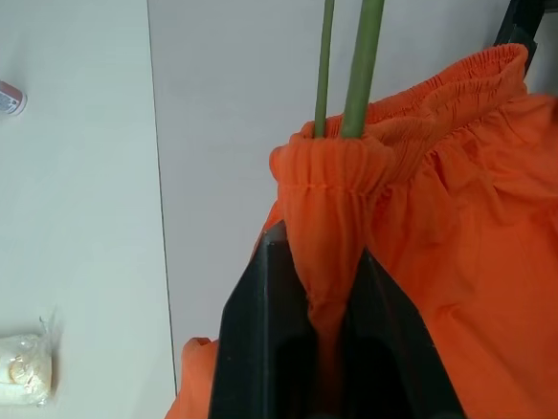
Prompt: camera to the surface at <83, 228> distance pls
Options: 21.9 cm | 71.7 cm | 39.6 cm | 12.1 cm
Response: 39.6 cm

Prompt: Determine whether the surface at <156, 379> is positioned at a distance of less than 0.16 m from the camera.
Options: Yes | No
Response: No

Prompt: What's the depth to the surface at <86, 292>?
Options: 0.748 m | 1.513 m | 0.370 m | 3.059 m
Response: 0.370 m

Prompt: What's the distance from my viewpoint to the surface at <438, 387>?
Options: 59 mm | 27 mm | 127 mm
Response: 59 mm

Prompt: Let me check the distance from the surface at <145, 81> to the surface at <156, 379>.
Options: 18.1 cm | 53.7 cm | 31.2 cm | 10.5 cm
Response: 31.2 cm

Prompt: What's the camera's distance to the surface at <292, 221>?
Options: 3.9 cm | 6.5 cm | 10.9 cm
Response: 6.5 cm

